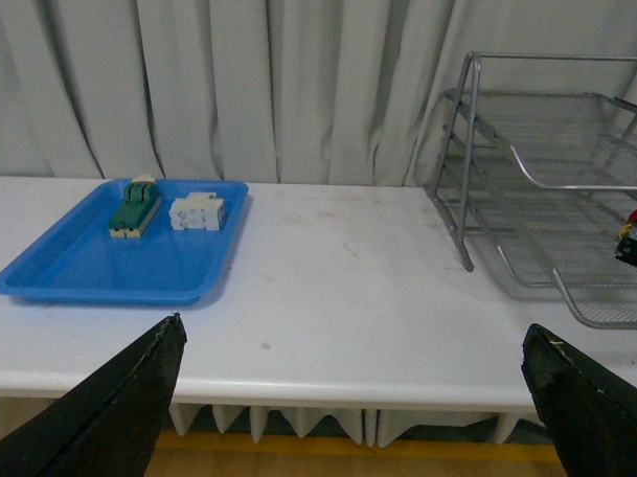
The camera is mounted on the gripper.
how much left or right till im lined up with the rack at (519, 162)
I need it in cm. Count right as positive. 21.8
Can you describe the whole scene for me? I'm looking at a white table with a pale curtain hanging behind it. On the left is a blue tray holding a green item and a white item, and on the right is a silver wire rack with a dark object partly in view at the edge. My two dark gripper fingers show at the bottom corners, and there is a brownish-yellow floor below the table.
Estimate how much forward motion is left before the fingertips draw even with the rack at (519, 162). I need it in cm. 34.8
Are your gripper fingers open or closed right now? Open
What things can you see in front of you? Table, tray, two small objects, wire rack, curtain, dark item on the rack
